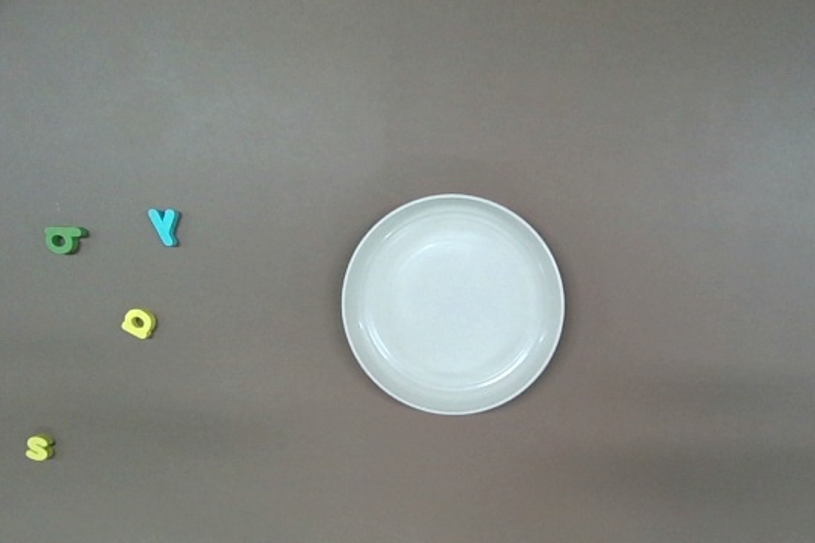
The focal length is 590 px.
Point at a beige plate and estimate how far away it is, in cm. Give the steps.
Position in the image: (452, 304)
Edge pixels: (343, 292), (563, 317)
Size in the image = sqrt((563 - 343)^2 + (317 - 292)^2) = 221 px
Actual size ≈ 19.8 cm
Depth = focal length * actual size / size in the image = 590 * 19.8 / 221 = 52.9 cm
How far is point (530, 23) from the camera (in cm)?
50.3
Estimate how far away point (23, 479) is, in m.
0.583
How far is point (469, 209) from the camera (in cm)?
51.9
